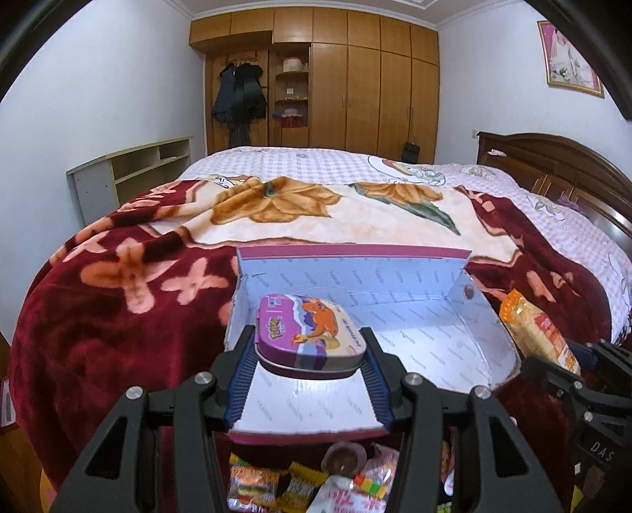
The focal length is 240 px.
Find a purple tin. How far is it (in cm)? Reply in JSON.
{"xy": [310, 334], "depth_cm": 10.1}
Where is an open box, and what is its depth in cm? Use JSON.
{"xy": [415, 316], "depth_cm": 27.8}
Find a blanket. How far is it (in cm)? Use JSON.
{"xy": [119, 316], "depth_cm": 24.1}
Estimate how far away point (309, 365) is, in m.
0.09
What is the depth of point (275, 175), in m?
0.80
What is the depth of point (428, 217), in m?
0.57
